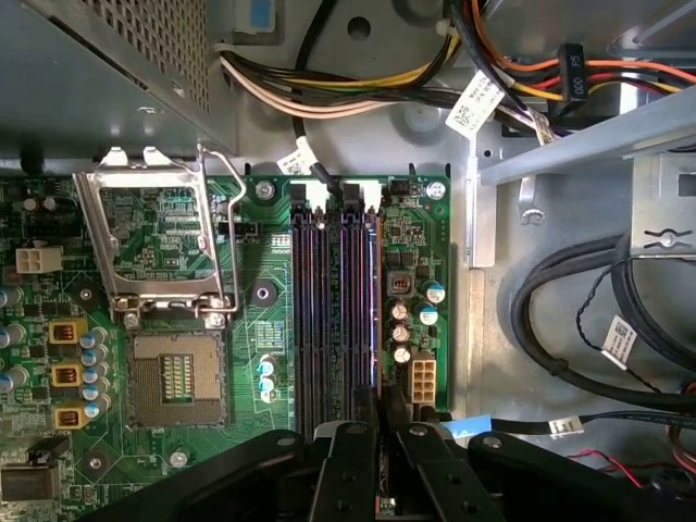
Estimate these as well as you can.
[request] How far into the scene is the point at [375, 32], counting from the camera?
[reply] 18.6 cm
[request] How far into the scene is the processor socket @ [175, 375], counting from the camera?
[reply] 18.5 cm
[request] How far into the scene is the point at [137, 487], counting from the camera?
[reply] 18.9 cm
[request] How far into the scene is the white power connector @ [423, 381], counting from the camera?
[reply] 17.8 cm
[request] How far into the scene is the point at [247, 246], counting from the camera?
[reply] 18.2 cm
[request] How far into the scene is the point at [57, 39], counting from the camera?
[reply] 7.0 cm
